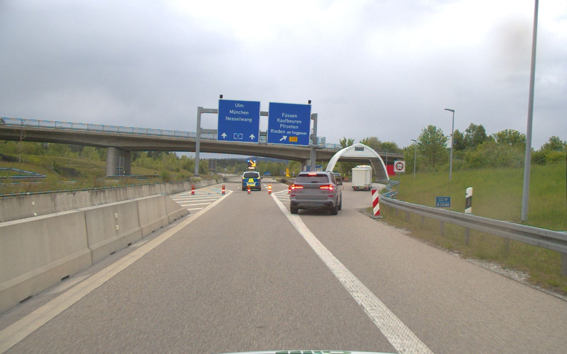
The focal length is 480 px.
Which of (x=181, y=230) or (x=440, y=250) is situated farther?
(x=181, y=230)

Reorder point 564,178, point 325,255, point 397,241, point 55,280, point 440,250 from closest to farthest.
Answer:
point 55,280
point 325,255
point 440,250
point 397,241
point 564,178

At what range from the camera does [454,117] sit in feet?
129

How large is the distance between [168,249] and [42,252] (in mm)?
3739

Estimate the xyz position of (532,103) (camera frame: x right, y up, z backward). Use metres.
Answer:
(8.13, 2.24, -15.85)

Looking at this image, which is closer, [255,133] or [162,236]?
[162,236]

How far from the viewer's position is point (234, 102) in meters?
59.7

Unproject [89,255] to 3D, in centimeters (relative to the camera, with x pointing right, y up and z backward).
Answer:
(-327, -128, -788)

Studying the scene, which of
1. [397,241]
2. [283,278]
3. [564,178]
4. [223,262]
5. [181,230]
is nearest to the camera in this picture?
[283,278]

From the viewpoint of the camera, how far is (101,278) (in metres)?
7.11

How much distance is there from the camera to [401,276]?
748 centimetres

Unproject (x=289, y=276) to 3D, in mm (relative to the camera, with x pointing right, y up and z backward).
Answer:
(25, -1512, -7363)

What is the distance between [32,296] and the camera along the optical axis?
5.75 m

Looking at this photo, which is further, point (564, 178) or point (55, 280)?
point (564, 178)

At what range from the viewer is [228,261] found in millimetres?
8576

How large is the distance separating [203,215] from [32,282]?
41.3 feet

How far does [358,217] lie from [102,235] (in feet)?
39.3

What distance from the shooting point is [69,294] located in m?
6.07

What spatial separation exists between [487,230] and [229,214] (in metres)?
11.7

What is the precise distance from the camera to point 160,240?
11.3m

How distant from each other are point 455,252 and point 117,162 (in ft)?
250

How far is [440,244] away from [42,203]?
464 inches

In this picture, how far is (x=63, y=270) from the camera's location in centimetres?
672
